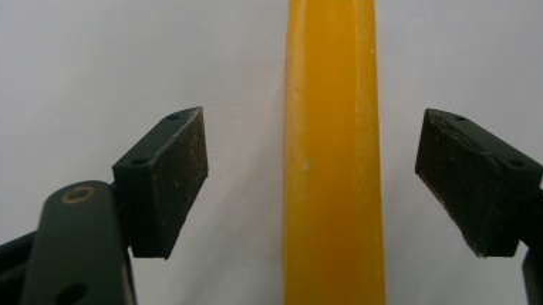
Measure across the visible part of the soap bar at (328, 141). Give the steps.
Actual span ~ 2.9 cm
Endpoints: (285, 141), (378, 141)
Apparent span = 378 - 285 = 93 px
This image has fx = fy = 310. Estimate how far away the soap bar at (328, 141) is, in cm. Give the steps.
Distance from the camera = focal length * actual span / apparent span = 310 * 2.9 / 93 = 9.7 cm
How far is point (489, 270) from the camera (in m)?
0.158
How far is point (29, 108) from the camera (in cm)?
15.7
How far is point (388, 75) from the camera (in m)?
0.170
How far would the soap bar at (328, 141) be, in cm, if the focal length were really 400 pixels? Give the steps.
Distance from the camera = focal length * actual span / apparent span = 400 * 2.9 / 93 = 12.5 cm
